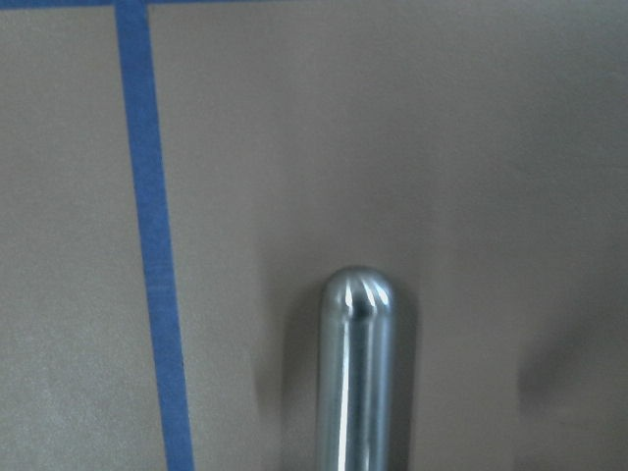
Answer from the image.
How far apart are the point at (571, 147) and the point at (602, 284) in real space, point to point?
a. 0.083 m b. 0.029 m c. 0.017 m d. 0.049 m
d. 0.049 m
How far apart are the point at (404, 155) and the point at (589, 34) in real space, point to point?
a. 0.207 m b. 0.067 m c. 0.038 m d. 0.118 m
b. 0.067 m
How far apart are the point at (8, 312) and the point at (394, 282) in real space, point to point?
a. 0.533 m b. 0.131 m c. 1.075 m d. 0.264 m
b. 0.131 m
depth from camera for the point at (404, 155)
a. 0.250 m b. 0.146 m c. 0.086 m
b. 0.146 m
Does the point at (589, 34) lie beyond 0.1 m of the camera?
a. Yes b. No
a. Yes
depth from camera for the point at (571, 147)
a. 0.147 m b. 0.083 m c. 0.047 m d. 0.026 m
a. 0.147 m
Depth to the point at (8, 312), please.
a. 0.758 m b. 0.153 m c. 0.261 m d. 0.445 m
b. 0.153 m
